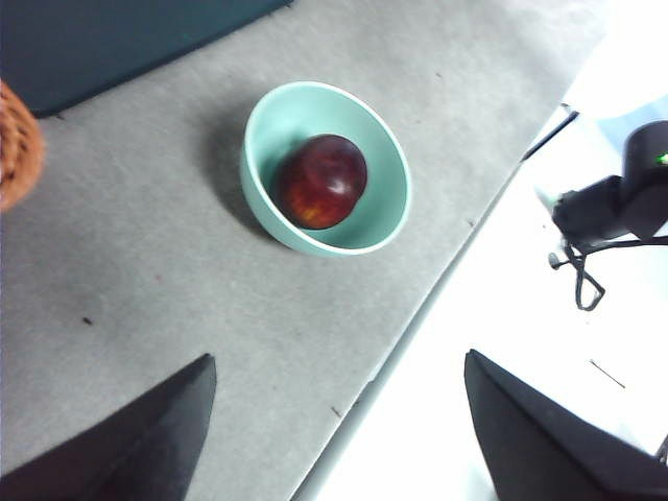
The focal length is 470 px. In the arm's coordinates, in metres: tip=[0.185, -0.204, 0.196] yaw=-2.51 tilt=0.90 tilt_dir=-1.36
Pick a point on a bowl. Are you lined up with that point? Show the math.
Bowl: at (273, 114)
Where the gripper would land if lowered vertically: (200, 425)
Error right in the image ~ 0.014 m
Error up in the image ~ 0.190 m
Image right, in the arm's axes = (cos(yaw), sin(yaw)) = (cos(-2.51), sin(-2.51)) = (-0.807, -0.590)
Image up, in the arm's axes = (-sin(yaw), cos(yaw)) = (0.590, -0.807)
Move = error right * image right + error up * image up = 0.014 * (-0.807, -0.590) + 0.190 * (0.590, -0.807) = (0.101, -0.162) m
Target = tip + move = (0.185, -0.204) + (0.101, -0.162) = (0.286, -0.366) m
Distance to move = sqrt(0.101**2 + (-0.162)**2) = 0.191 m
Lined up (within 0.02 m)? 0.191 >= 0.02, so no
